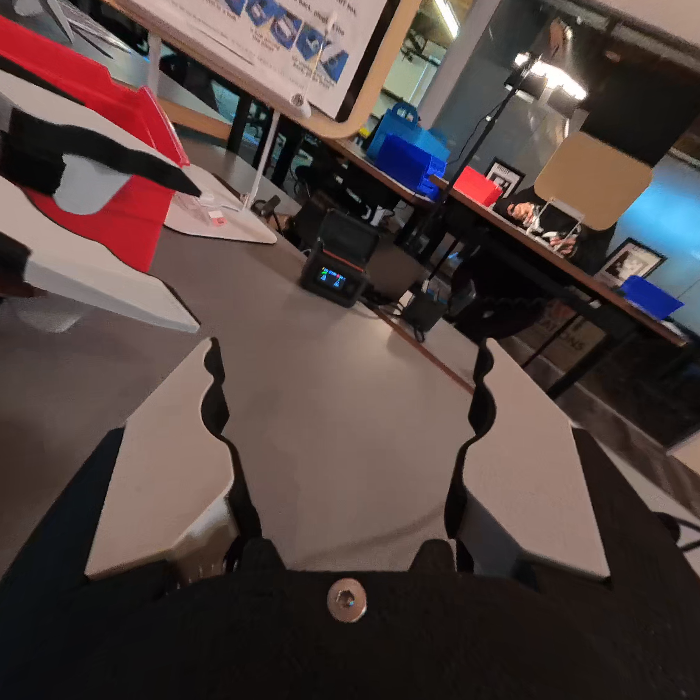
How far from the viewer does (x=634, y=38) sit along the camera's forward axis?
9.141ft

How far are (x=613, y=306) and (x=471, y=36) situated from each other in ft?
10.72

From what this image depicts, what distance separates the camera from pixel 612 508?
0.215ft

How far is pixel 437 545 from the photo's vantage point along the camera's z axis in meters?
0.06

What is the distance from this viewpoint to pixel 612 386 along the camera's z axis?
10.917 feet

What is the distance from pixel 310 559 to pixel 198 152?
70.7 centimetres

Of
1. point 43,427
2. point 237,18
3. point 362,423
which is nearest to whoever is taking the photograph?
point 43,427

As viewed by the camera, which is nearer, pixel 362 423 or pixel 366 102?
pixel 362 423

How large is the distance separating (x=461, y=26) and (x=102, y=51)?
3.84 m

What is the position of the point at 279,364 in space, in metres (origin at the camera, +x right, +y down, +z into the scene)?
(-0.060, 0.014, 0.295)

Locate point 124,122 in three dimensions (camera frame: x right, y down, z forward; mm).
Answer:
(-238, -239, 373)

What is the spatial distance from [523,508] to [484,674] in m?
0.03

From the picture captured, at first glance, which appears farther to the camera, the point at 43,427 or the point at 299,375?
the point at 299,375

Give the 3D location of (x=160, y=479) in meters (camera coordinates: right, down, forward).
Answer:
(-0.040, 0.028, 0.072)

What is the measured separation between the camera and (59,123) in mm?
166

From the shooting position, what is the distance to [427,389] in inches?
15.32

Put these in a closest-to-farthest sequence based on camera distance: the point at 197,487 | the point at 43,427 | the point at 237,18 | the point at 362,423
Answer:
the point at 197,487 → the point at 43,427 → the point at 362,423 → the point at 237,18

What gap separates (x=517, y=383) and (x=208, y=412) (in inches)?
3.53

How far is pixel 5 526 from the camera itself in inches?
5.29

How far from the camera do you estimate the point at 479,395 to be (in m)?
0.10

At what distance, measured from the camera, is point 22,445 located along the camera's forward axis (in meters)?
0.16

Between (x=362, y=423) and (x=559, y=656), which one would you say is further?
(x=362, y=423)

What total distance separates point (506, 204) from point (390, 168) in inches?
30.18
